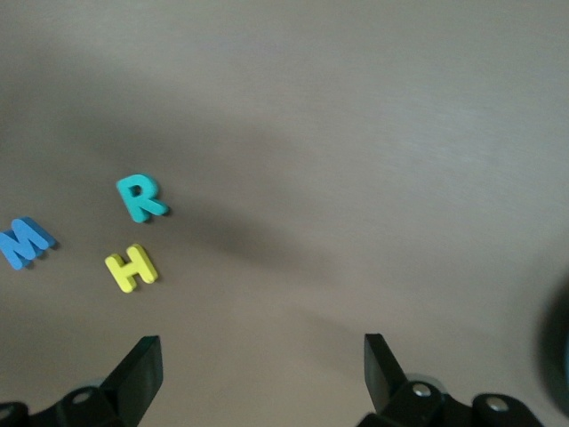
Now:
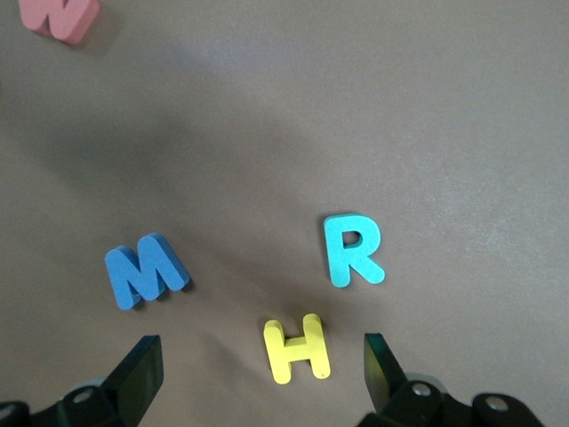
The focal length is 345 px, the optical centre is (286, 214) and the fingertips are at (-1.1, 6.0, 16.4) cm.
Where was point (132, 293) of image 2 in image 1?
[19, 257]
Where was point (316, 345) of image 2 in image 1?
[139, 262]
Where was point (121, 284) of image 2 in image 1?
[10, 253]
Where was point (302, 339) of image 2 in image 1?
[131, 261]
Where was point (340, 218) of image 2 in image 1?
[124, 179]
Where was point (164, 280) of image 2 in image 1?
[35, 244]
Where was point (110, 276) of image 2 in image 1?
[2, 250]
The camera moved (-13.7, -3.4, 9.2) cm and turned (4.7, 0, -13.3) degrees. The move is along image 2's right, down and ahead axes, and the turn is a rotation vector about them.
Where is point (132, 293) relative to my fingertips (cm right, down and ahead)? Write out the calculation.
In image 1: (19, 257)
Lens distortion: small
Without the rotation = (19, 257) rotated by (-4.7, 0, 13.3) degrees = (11, 222)
Shift in x = 11 − 132 = -121 px
Pixels from centre = 11 − 286 = -275 px
Depth = (focal length × move right − pixels from centre × move ahead) / shift = (345 × (-13.7) − (-275) × 9.2) / (-121) = (-4726.5 − (-2530)) / (-121) = -2196.5 / (-121) = 18.2 cm
Right of the camera = (x − centre x) × depth / focal length = (132 − 286) × 18.2 / 345 = -8.1 cm
Down from the camera = (y − centre y) × depth / focal length = (293 − 214) × 18.2 / 345 = 4.2 cm
From the fingertips = (right, down, depth) − fingertips = (-8.1, 4.2, 18.2) − (-1.1, 6.0, 16.4) = (-7.0, -1.8, 1.8) cm
If I closed now, would that point be between the fingertips? no
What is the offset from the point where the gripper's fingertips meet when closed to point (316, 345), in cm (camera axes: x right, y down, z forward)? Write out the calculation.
In image 1: (139, 262)
Lens distortion: small
Without the rotation = (139, 262) rotated by (-4.7, 0, 13.3) degrees = (127, 255)
Shift in x = 127 − 316 = -189 px
Pixels from centre = 127 − 286 = -159 px
Depth = (focal length × move right − pixels from centre × move ahead) / shift = (345 × (-13.7) − (-159) × 9.2) / (-189) = (-4726.5 − (-1462.8)) / (-189) = -3263.7 / (-189) = 17.3 cm
Right of the camera = (x − centre x) × depth / focal length = (316 − 286) × 17.3 / 345 = 1.5 cm
Down from the camera = (y − centre y) × depth / focal length = (345 − 214) × 17.3 / 345 = 6.6 cm
From the fingertips = (right, down, depth) − fingertips = (1.5, 6.6, 17.3) − (-1.1, 6.0, 16.4) = (2.6, 0.6, 0.9) cm
If I closed now, would that point be between the fingertips? maybe
